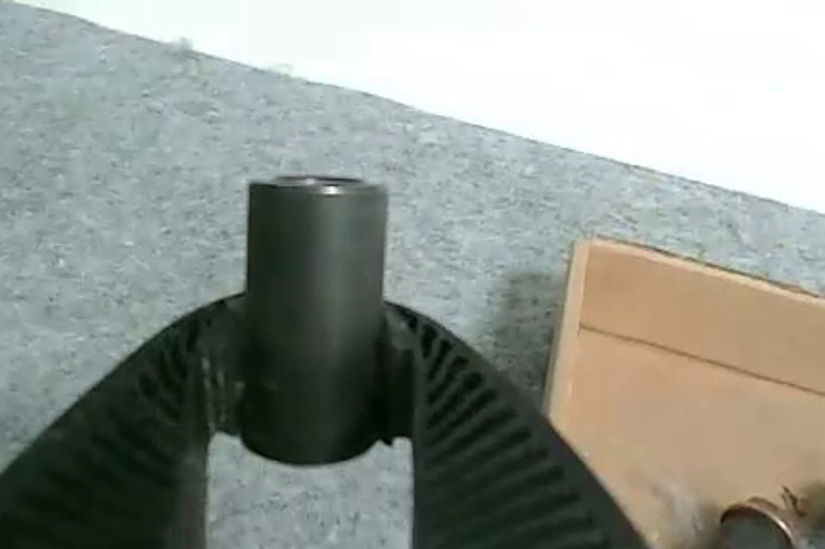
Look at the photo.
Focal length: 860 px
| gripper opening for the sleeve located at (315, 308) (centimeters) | 2.0 |
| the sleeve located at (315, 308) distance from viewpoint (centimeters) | 11.5 |
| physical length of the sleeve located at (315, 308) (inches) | 1.5 |
